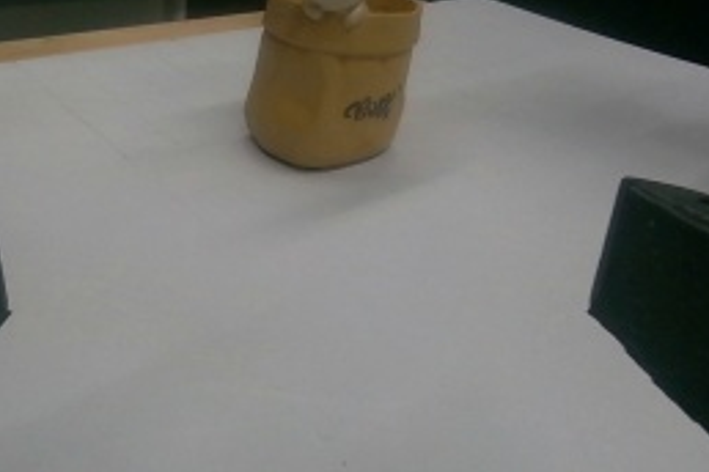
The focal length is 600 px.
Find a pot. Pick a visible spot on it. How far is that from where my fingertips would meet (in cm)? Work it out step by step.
Where the fingertips would meet: at (296, 208), depth ~ 10.8 cm
Pot: at (333, 83), depth ~ 27.6 cm
Forward = object depth - fingertip depth = 27.6 - 10.8 = 16.8 cm
Right of the fingertips ~ 2.5 cm
Down from the fingertips ~ -6.5 cm
Straight-line distance = sqrt(forward**2 + right**2 + down**2) = sqrt(16.8**2 + 2.5**2 + (-6.5)**2) = 18.2 cm
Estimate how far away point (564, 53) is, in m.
0.53
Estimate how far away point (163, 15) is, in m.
1.86
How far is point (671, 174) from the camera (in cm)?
34.3
